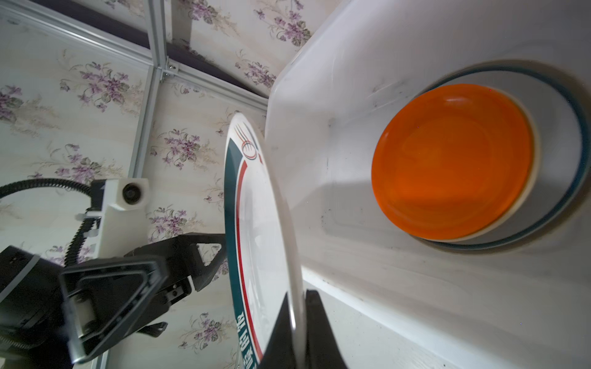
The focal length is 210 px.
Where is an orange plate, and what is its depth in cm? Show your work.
Location: (454, 154)
Edges: (400, 110), (504, 213)
Apparent span = √((504 − 400)² + (213 − 110)²) = 146 px
Real span ≈ 14.9 cm
Distance from the camera = focal length × real span ÷ apparent span = 210 × 14.9 ÷ 146 = 21.4 cm
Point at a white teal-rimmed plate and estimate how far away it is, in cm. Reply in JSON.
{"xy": [247, 185], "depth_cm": 15.7}
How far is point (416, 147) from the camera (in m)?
0.245
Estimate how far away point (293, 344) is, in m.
0.063
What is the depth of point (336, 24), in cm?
27.3
